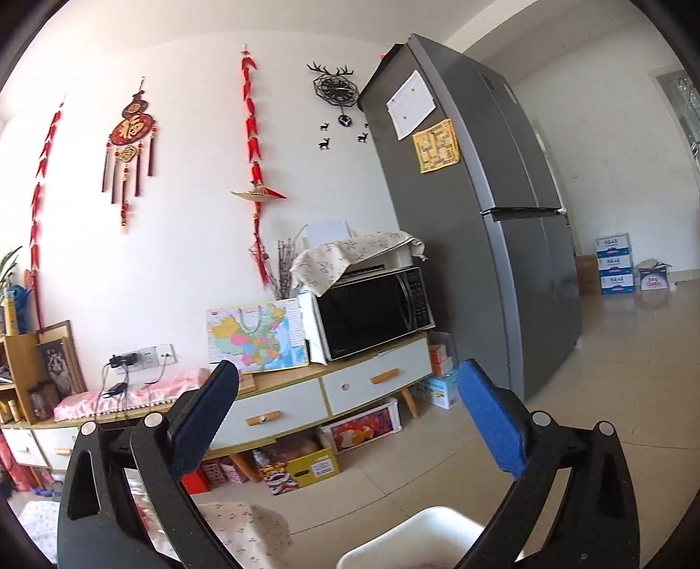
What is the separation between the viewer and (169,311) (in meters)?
0.97

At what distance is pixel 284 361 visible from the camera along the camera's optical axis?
1.03m

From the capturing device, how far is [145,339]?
914mm

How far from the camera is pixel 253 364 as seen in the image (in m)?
1.00

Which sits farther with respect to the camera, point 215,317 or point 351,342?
point 215,317

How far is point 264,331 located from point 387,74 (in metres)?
1.45

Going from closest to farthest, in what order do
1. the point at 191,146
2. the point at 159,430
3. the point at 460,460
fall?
the point at 159,430
the point at 460,460
the point at 191,146

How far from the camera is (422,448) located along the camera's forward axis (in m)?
0.87

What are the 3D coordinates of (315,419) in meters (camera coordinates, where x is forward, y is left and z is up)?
(0.898, 0.128, -0.490)

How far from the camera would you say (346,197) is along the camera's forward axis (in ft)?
4.41

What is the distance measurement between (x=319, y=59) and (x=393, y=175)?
106.8 cm

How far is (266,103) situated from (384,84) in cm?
66.3

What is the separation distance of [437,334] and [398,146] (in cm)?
95.7

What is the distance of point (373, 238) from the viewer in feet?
3.16

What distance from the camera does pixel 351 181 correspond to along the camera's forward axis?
1364 mm

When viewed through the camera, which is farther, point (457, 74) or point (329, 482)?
point (457, 74)

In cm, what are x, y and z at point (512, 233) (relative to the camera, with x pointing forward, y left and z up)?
(88.1, -61.7, 19.9)

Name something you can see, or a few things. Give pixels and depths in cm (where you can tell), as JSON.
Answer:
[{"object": "grey refrigerator", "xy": [481, 228], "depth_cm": 92.5}, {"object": "sideboard", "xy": [280, 396], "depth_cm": 85.9}, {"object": "white chair", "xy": [420, 541]}]
